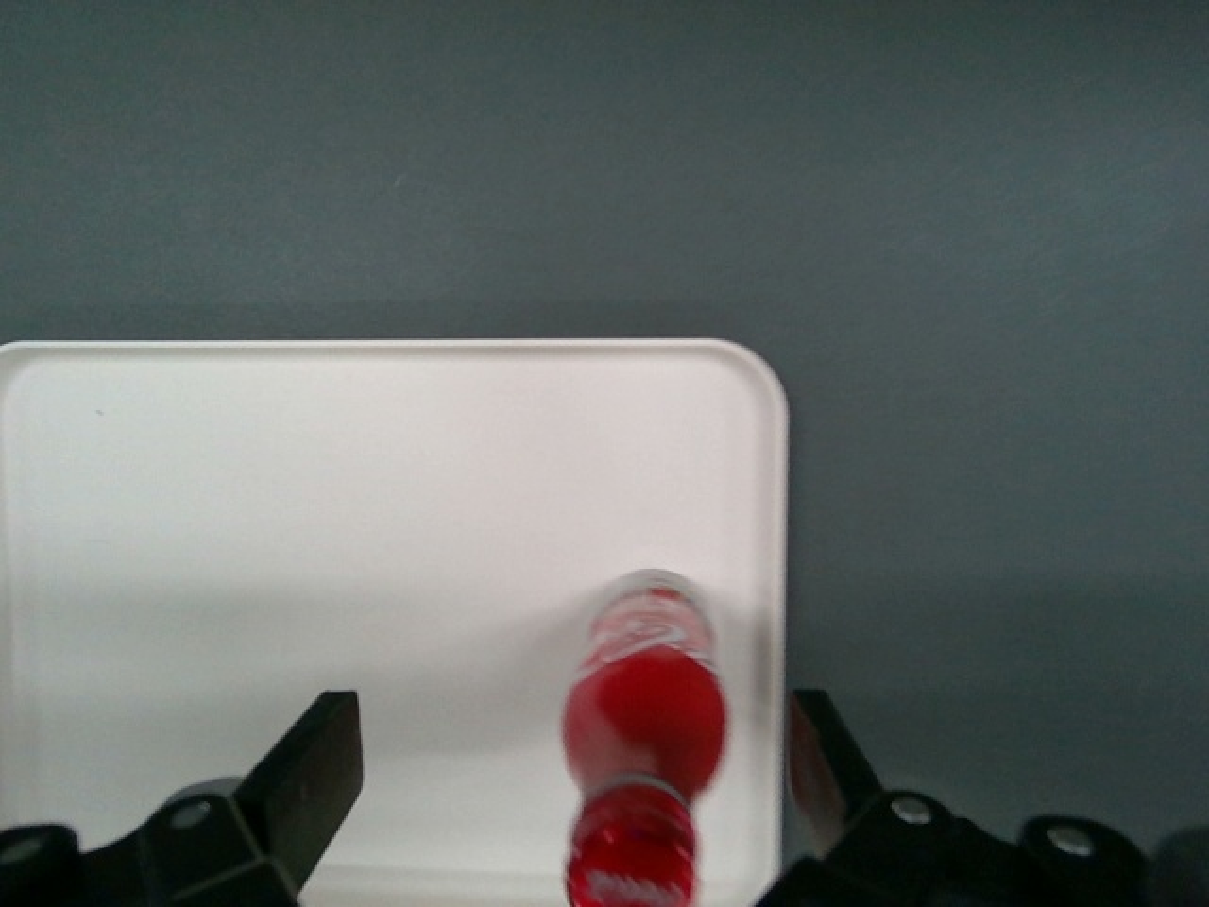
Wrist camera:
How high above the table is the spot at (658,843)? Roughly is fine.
about 0.18 m

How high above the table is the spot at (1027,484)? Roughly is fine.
about 0.00 m

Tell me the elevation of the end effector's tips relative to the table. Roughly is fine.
about 0.18 m

